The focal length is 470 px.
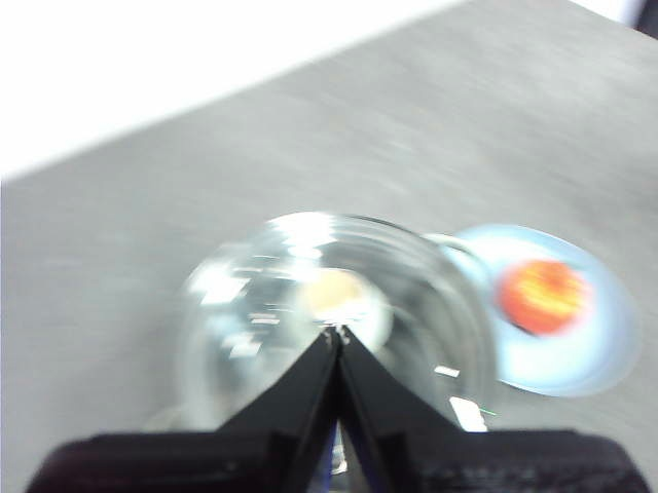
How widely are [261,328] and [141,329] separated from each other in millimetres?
203

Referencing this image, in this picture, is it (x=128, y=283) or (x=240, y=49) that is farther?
(x=240, y=49)

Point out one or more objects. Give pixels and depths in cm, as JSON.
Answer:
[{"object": "plate", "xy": [607, 340], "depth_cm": 48.6}, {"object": "pumpkin", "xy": [544, 293], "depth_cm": 46.1}, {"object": "lid", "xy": [258, 309], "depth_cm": 39.6}]

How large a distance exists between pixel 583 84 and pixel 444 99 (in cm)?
23.1

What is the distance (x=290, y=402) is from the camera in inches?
3.46

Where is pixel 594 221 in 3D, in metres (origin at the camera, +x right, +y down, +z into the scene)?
(0.326, -0.033, 0.592)

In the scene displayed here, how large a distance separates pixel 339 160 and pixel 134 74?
0.314 m

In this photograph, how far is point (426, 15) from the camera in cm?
92.6

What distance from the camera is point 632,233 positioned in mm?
578

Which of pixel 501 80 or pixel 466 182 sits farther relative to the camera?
pixel 501 80

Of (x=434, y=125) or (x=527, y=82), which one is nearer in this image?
(x=434, y=125)

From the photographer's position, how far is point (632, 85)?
0.763 meters

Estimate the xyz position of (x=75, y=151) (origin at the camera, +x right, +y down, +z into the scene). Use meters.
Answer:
(-0.386, -0.142, 0.693)

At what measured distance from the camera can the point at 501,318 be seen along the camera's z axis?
19.92 inches

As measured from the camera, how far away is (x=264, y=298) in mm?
398

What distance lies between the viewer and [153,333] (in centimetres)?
51.7

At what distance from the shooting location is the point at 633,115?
717mm

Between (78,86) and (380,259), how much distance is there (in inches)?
19.65
